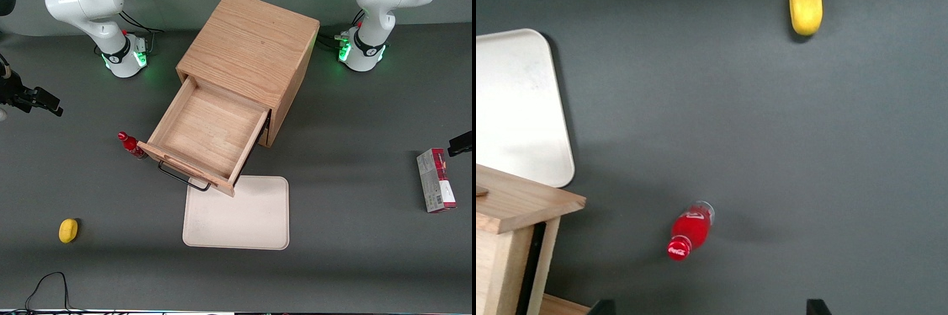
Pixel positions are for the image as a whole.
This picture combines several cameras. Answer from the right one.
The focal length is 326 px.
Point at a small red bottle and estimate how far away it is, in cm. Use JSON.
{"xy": [689, 232], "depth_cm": 43.9}
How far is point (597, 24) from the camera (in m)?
0.537
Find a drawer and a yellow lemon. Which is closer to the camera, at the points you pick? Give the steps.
Drawer: pixel (497, 245), depth: about 29.3 cm
Yellow lemon: pixel (806, 12), depth: about 47.5 cm
Depths: 29.3 < 47.5
Closer to the camera: drawer
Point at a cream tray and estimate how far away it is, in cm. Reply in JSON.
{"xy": [505, 110], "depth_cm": 56.9}
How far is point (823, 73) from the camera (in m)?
0.537
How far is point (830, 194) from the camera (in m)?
0.574
